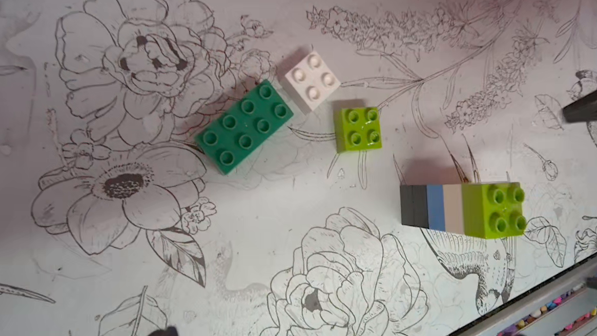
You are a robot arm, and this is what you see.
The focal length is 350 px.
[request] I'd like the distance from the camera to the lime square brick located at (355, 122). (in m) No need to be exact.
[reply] 0.26 metres
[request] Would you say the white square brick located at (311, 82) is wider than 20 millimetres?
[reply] yes
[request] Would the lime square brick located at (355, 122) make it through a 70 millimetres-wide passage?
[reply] yes
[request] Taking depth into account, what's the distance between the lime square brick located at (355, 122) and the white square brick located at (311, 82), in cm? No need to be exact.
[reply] 4 centimetres
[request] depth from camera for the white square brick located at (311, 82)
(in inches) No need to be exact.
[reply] 10 inches
